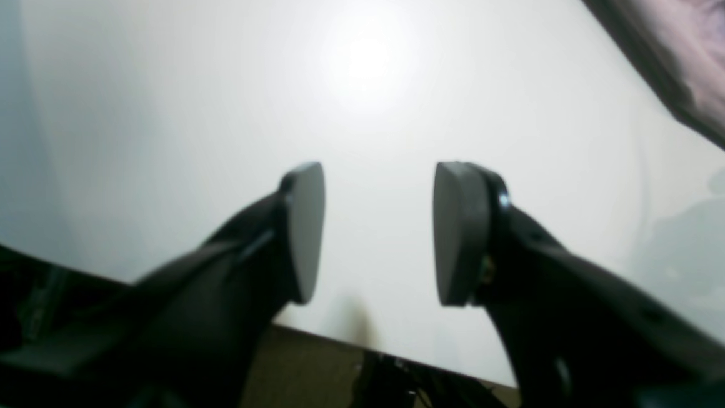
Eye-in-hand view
1. Tell me the distance between the surface at x=444, y=11 and the t-shirt seen at x=707, y=58.
[A] 5.9 cm
[B] 10.7 cm
[C] 19.5 cm
[D] 3.2 cm
C
2. From where the camera is, is the surface at x=458, y=174 the more distant one compared to the surface at x=498, y=98?
[A] Yes
[B] No
B
3. I need the depth offset of the t-shirt seen at x=707, y=58 relative to the surface at x=260, y=172, please.
[A] 5.2 cm
[B] 3.0 cm
B
4. how about the surface at x=63, y=38, is it farther than 8 cm from the camera
[A] Yes
[B] No
A
5. Does the gap between the lens and the surface at x=444, y=11 exceed 10 cm?
[A] No
[B] Yes
B
